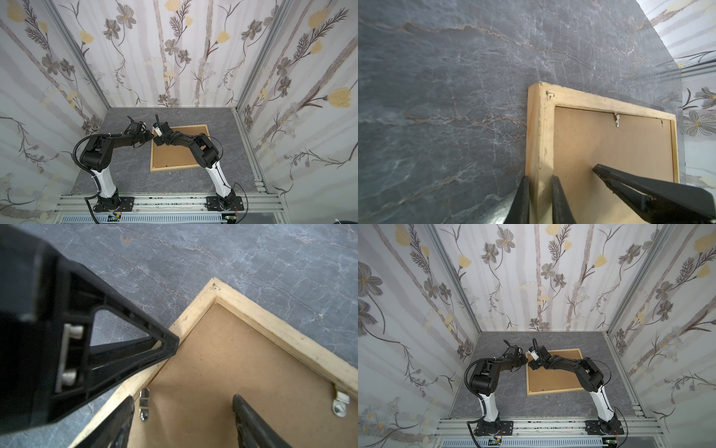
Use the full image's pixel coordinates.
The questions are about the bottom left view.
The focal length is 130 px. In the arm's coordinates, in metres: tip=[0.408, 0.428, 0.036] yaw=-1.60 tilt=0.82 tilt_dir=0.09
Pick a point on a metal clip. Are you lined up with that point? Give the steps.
Metal clip: at (144, 404)
Going straight down, the gripper lands at: (183, 401)
Offset right in the picture ≈ -0.033 m
Offset up in the picture ≈ -0.003 m
Picture right, in the arm's axes = (cos(yaw), sin(yaw)) = (cos(-1.60), sin(-1.60)) = (-0.029, -1.000)
Picture up, in the arm's axes = (-sin(yaw), cos(yaw)) = (1.000, -0.029)
Move = offset right × picture right + offset up × picture up = -0.033 × (-0.029, -1.000) + (-0.003) × (1.000, -0.029) = (-0.002, 0.033) m
New position = tip + move = (0.408, 0.428) + (-0.002, 0.033) = (0.406, 0.461) m
Length of the move = √((-0.002)² + 0.033²) = 0.033 m
Lined up (within 0.02 m)? 0.033 ≥ 0.02, so no
